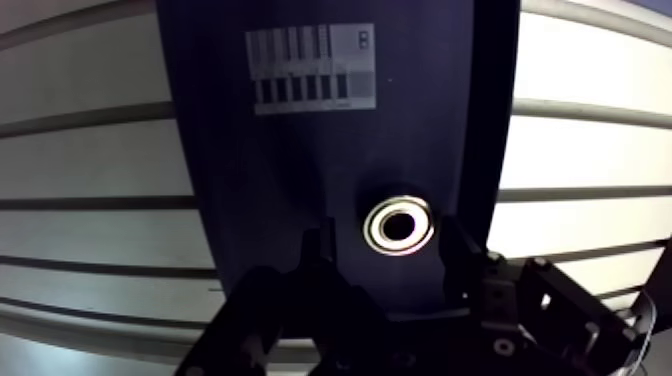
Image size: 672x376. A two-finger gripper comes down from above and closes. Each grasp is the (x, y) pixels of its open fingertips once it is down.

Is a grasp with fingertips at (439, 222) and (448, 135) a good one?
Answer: No

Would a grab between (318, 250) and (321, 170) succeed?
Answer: No

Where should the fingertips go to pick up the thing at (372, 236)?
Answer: [[395, 254], [400, 174]]

